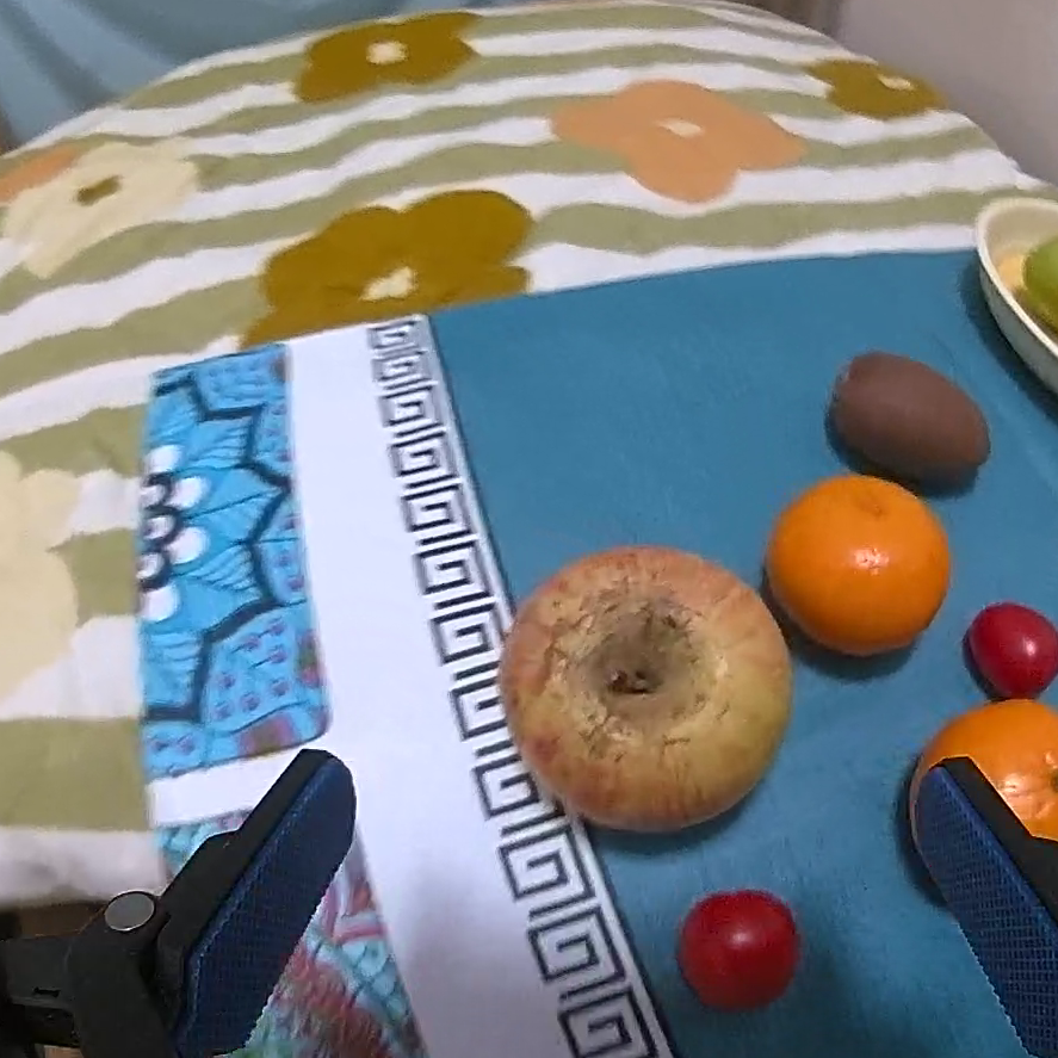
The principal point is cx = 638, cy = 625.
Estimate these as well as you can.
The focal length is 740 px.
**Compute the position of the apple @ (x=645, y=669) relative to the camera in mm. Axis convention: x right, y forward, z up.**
(2, 164, -25)

